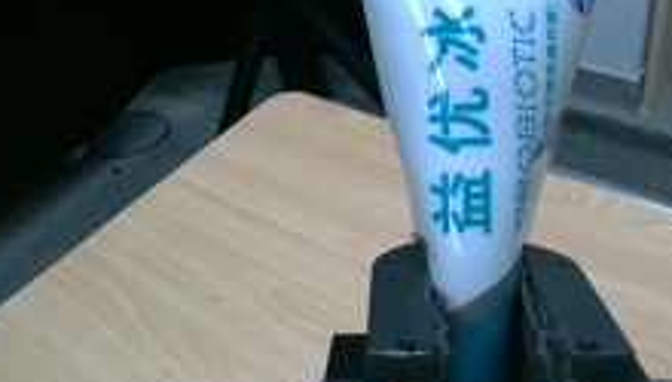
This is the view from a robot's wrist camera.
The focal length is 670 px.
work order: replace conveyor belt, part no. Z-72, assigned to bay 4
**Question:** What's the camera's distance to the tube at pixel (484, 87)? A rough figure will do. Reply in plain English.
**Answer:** It's 8 cm away.

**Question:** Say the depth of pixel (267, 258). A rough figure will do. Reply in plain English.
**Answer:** 45 cm, roughly.

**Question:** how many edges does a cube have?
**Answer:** a cube has twelve edges.

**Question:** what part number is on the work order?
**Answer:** Z-72

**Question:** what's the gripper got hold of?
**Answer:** a white and teal tube with chinese writing

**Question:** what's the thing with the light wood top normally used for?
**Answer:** putting things on or working at

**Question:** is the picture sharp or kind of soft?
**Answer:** kind of soft and low-res

